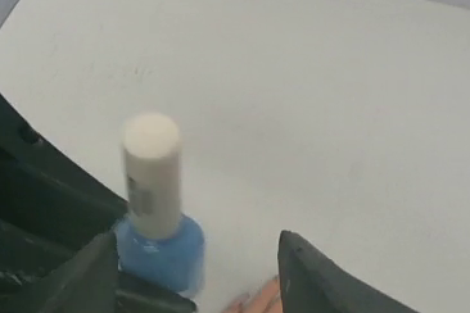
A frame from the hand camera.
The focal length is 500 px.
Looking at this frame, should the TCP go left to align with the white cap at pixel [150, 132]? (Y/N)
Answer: Y.
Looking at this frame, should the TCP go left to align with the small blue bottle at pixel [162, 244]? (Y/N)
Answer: Y.
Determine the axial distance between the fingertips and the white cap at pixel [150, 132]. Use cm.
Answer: Approximately 0.7 centimeters.
